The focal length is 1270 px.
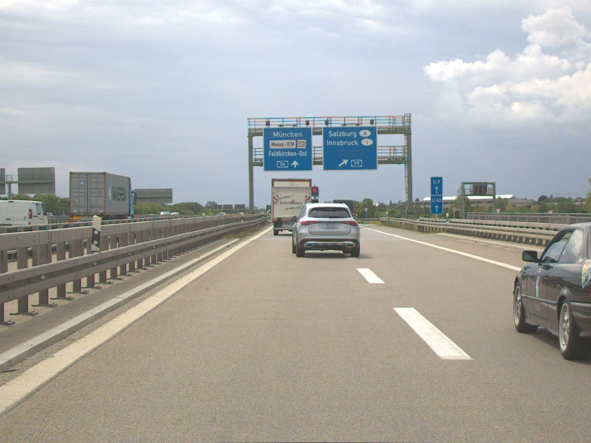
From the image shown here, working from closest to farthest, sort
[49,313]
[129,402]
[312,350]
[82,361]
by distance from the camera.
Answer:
[129,402] < [82,361] < [312,350] < [49,313]

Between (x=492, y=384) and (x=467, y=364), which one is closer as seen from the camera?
(x=492, y=384)

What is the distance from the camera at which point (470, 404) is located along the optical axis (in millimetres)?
9524

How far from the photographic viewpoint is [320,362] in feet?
38.9

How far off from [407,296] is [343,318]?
3.92 m

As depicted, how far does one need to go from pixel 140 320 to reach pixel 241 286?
267 inches

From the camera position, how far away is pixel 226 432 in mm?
8371

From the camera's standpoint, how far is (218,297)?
19.9 m

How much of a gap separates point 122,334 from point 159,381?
12.5 feet

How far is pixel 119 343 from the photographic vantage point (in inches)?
531

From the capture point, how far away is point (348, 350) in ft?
42.6

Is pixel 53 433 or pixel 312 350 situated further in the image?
pixel 312 350

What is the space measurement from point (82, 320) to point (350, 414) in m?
6.96

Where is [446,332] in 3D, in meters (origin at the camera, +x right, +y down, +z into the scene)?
(1.77, 1.29, 14.83)

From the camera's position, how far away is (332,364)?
11768 mm

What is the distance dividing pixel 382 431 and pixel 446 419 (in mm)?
738

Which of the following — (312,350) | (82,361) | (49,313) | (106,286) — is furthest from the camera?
(106,286)

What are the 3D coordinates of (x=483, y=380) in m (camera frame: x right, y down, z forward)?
(1.61, 1.35, 10.81)

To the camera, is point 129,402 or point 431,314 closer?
point 129,402

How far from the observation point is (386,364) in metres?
11.8

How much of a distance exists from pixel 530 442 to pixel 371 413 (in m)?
1.49

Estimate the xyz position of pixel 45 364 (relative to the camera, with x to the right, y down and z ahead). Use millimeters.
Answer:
(-2288, 1303, 11612)

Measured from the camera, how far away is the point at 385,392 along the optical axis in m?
10.1
